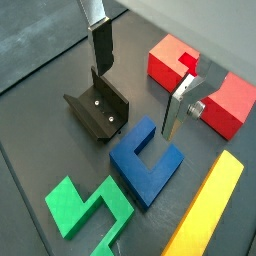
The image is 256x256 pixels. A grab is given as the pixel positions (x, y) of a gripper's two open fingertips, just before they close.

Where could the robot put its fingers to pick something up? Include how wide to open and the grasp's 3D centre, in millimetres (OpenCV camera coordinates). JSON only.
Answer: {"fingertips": [[145, 160], [173, 199]], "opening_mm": 74, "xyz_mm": [63, 72, 292]}

